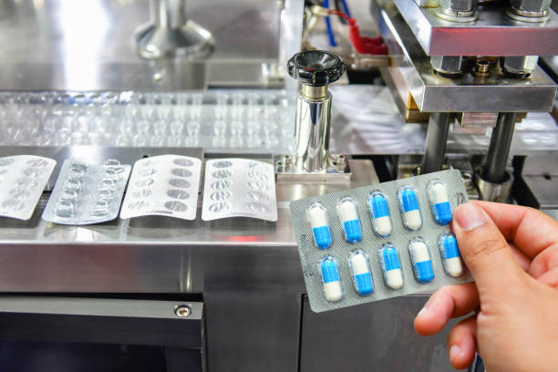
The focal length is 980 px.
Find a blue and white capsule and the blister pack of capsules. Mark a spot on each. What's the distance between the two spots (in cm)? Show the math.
Blue and white capsule: pixel (361, 273), depth ~ 45.2 cm
Blister pack of capsules: pixel (379, 241), depth ~ 45.8 cm
Gap across the image ~ 1.7 cm
Depth gap = 45.8 - 45.2 = 0.6 cm
Total distance = sqrt(gap across the image**2 + depth gap**2) = sqrt(1.7**2 + 0.6**2) = 1.8 cm
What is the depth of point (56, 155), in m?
0.531
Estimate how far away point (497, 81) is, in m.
0.483
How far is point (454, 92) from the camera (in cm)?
48.0
